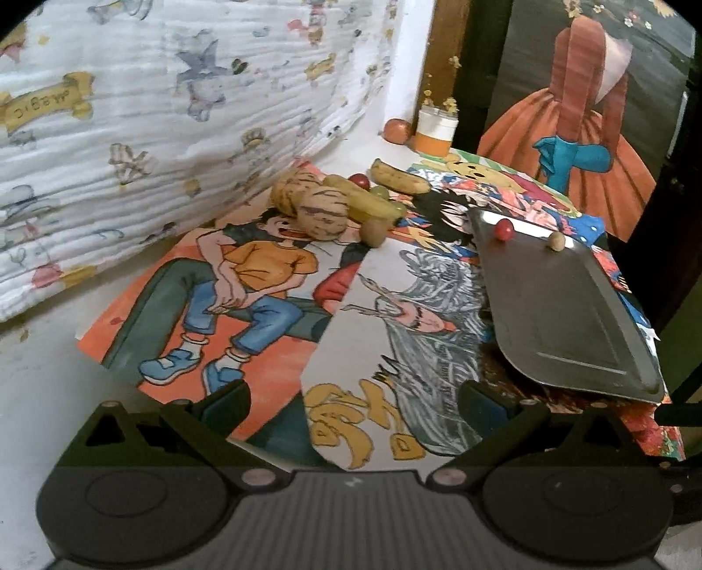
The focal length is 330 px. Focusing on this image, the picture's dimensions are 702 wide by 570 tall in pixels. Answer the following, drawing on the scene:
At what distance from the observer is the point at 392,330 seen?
0.730 ft

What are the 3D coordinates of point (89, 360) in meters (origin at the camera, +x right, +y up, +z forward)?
(-0.169, -0.036, 0.156)

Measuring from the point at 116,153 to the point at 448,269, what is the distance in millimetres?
288

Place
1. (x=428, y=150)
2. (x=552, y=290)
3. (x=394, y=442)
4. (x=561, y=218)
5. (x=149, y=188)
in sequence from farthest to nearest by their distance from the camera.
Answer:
1. (x=428, y=150)
2. (x=561, y=218)
3. (x=552, y=290)
4. (x=149, y=188)
5. (x=394, y=442)

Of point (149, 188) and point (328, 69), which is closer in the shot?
point (149, 188)

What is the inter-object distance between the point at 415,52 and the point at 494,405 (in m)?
0.775

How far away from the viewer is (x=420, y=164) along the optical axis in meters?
0.569

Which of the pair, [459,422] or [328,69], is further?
[328,69]

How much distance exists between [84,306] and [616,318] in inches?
20.07

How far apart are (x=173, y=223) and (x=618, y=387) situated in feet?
1.307

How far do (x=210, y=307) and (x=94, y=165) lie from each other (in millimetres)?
129

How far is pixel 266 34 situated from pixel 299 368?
27.4 centimetres

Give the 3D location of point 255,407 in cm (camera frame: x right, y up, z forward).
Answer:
(-5.3, -5.6, 16.4)

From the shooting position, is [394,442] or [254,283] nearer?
[394,442]

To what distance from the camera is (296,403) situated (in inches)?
6.67

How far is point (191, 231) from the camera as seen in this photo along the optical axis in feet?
0.852

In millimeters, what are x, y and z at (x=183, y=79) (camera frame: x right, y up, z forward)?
(-118, 156, 162)

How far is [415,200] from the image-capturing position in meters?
0.421

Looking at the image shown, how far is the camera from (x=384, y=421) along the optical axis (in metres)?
0.161

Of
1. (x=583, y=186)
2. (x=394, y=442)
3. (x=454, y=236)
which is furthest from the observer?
(x=583, y=186)

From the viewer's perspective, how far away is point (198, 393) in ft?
0.533

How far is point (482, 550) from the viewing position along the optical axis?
1.47 inches

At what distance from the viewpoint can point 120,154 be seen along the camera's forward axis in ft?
0.491
